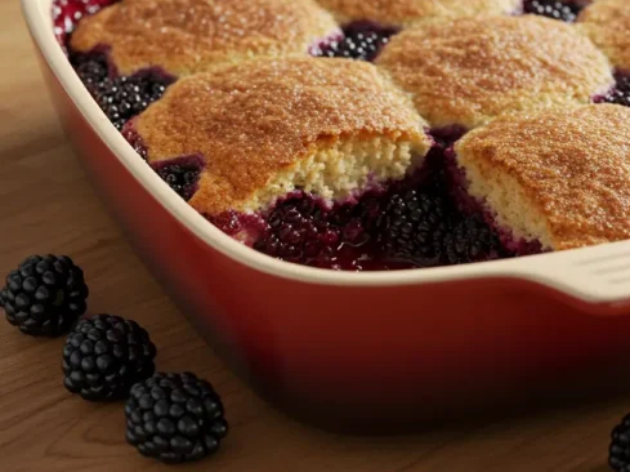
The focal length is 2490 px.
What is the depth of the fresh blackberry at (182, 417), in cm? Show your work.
Edges: (124, 418), (226, 418)
Actual size ~ 2.7 cm
Apparent size = 226 - 124 = 102 px
Distance from the camera = focal length * actual size / apparent size = 2490 * 2.7 / 102 = 65.9 cm
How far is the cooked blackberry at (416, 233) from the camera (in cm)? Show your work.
Edges: (412, 189), (412, 266)
Actual size ~ 2.3 cm
Apparent size = 266 - 189 = 77 px
Distance from the camera = focal length * actual size / apparent size = 2490 * 2.3 / 77 = 74.4 cm
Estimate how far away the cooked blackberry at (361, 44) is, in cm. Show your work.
Edges: (317, 54), (396, 31)
Actual size ~ 2.7 cm
Apparent size = sqrt((396 - 317)**2 + (54 - 31)**2) = 82 px
Distance from the camera = focal length * actual size / apparent size = 2490 * 2.7 / 82 = 82.0 cm
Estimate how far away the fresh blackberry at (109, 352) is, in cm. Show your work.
Edges: (62, 356), (156, 356)
Actual size ~ 2.6 cm
Apparent size = 156 - 62 = 94 px
Distance from the camera = focal length * actual size / apparent size = 2490 * 2.6 / 94 = 68.9 cm
